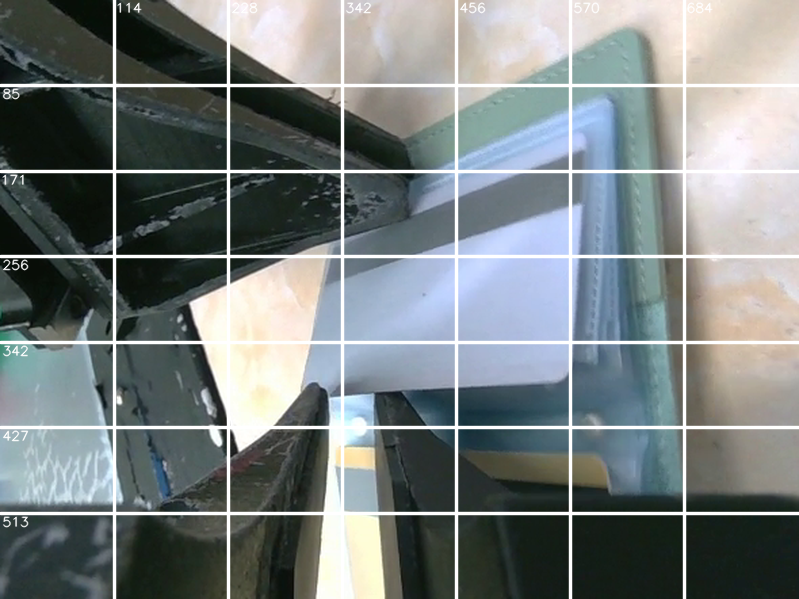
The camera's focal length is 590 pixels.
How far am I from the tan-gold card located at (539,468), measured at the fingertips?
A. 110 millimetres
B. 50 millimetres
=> B.
